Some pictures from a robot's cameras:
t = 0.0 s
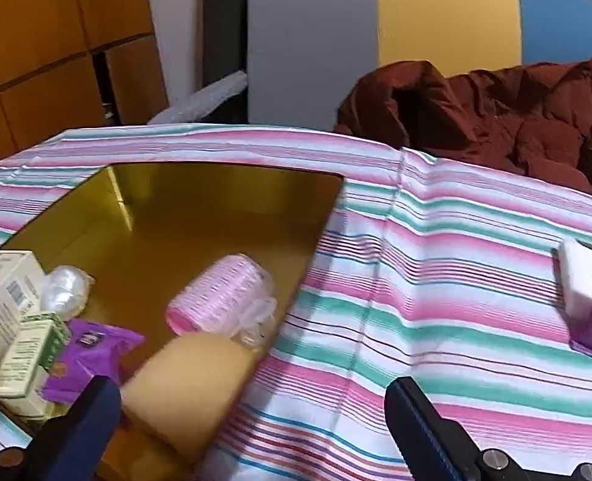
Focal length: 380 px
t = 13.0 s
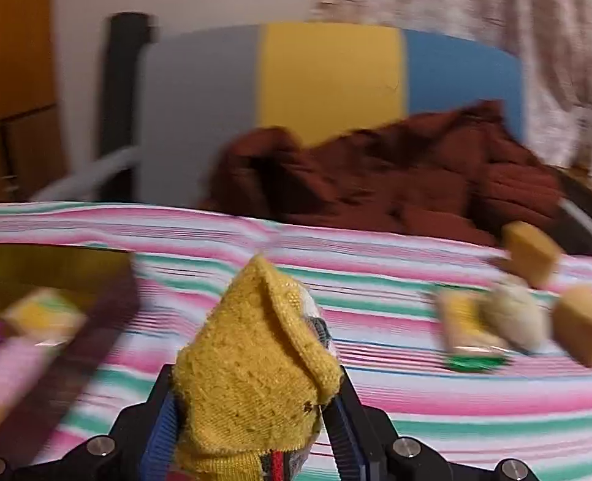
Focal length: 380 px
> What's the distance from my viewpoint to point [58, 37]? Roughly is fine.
1124 millimetres
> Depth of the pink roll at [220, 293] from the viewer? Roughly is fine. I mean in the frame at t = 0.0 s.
229 millimetres
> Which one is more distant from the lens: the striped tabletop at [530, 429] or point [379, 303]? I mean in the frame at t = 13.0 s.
point [379, 303]
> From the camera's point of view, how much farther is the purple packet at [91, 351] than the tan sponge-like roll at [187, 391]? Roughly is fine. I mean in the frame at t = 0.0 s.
24 millimetres
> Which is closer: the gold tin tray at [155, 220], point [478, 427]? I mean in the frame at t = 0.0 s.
point [478, 427]
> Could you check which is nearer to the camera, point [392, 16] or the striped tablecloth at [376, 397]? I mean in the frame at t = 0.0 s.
the striped tablecloth at [376, 397]
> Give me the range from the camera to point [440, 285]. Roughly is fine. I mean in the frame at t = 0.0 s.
278 millimetres
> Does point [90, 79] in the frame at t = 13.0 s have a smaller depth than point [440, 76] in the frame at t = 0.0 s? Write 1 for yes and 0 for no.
0
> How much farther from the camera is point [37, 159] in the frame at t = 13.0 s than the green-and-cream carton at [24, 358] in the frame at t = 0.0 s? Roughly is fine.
965 millimetres
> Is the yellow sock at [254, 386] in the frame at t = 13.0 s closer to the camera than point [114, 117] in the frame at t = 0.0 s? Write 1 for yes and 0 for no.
1
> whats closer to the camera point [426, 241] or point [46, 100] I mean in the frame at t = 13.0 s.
point [426, 241]
